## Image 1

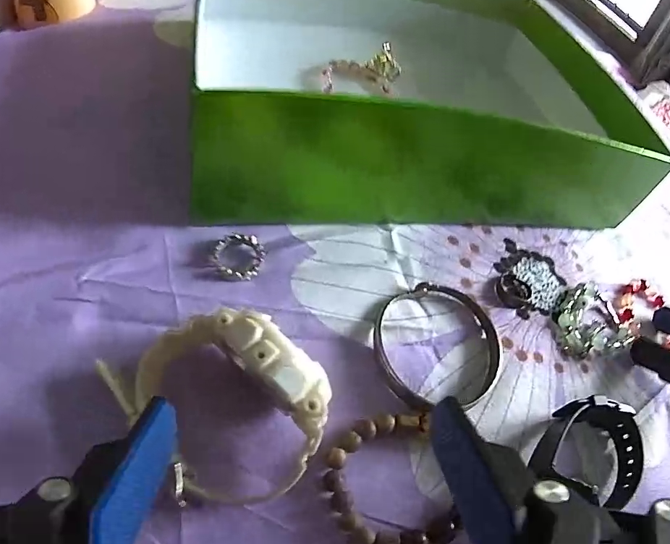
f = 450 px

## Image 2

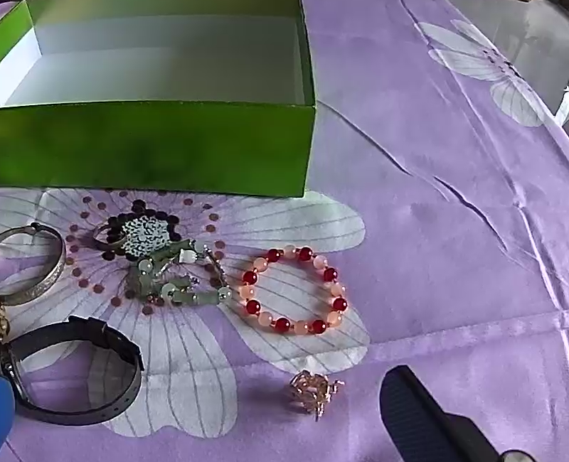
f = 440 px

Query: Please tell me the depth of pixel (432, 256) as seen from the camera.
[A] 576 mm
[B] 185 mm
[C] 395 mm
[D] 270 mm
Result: D
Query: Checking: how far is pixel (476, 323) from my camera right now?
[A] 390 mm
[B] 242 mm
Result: B
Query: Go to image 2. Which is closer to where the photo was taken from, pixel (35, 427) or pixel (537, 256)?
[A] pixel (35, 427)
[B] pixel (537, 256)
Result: A
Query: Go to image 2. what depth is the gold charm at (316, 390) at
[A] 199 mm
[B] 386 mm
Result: A
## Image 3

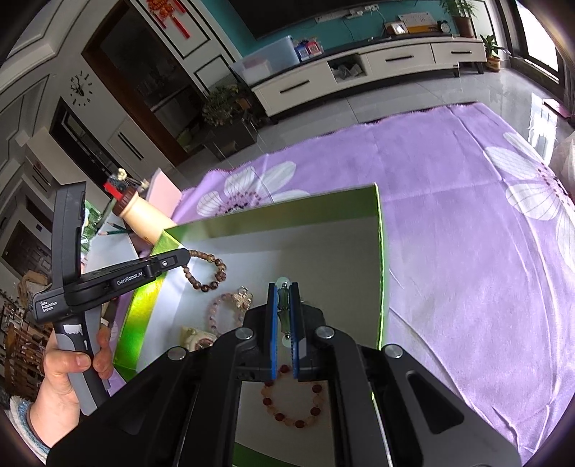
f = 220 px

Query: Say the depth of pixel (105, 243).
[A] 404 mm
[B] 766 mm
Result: A
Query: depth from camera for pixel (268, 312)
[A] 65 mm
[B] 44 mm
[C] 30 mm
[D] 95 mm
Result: D
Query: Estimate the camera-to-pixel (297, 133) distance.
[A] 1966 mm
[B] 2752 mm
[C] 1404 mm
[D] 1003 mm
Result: C
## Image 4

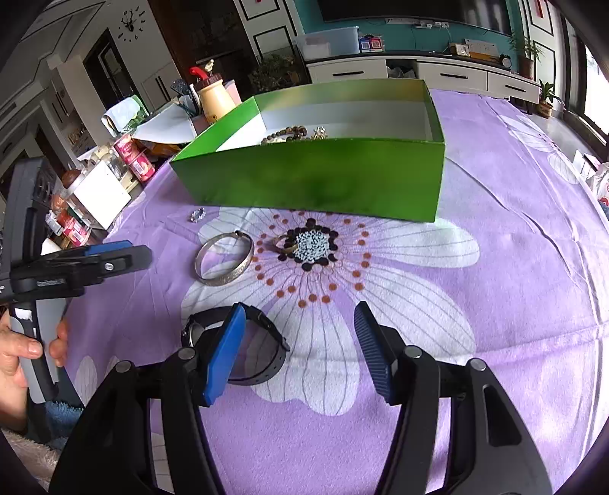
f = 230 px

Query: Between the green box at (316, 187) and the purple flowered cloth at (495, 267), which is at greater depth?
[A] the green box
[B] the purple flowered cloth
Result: A
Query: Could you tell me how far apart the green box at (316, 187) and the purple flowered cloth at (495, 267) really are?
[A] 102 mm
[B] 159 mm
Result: B
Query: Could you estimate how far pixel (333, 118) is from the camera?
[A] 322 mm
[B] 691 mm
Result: A
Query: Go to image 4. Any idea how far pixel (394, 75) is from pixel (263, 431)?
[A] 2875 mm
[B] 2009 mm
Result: B
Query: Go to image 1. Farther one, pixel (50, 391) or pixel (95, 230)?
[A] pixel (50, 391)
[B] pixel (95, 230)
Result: B
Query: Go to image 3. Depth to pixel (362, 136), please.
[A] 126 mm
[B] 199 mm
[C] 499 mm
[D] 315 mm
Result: D
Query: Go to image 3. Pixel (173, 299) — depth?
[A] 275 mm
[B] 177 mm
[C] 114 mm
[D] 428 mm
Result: A
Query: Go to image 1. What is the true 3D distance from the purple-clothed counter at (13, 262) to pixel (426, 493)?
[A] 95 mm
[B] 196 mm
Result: B
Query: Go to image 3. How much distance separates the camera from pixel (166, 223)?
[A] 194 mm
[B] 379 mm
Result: B
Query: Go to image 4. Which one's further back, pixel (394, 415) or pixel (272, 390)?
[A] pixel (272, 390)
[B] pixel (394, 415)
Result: A
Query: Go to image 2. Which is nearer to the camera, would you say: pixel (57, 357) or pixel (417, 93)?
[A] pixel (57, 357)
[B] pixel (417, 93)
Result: A
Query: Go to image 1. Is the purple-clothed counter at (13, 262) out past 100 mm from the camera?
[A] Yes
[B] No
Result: A
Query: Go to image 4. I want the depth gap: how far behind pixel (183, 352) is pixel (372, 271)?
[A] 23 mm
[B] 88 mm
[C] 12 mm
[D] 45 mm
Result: B
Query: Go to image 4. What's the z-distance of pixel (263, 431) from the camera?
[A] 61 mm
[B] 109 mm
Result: B
